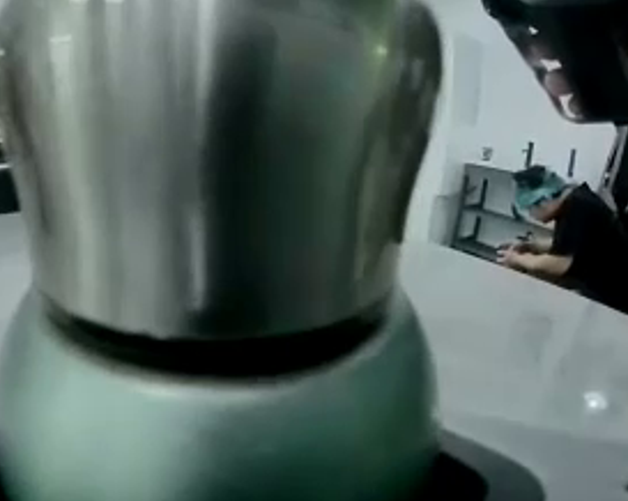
1. Is pixel (479, 139) at a shallower depth than pixel (127, 47)? (yes/no)
No.
2. Is pixel (470, 113) at a shallower depth than pixel (125, 139)? (yes/no)
No.
3. Is pixel (431, 166) at a shallower depth than pixel (210, 10)? (yes/no)
No.
4. How far does the camera sit from pixel (106, 440)? Roughly is fine. Don't use digits.
Sixty-eight millimetres.
5. Pixel (125, 139) is how far from pixel (479, 139)? Roughly is fine. Don't use digits.
Two thousand nine hundred ninety millimetres.
6. Estimate the real-world distance between pixel (470, 113) and pixel (210, 10). Roughly is fine. Don't use digits.
Three thousand six millimetres.
7. I'd like to know the distance between pixel (106, 440) and pixel (127, 47). Roughly is fine. Don't use digits.
One hundred one millimetres.
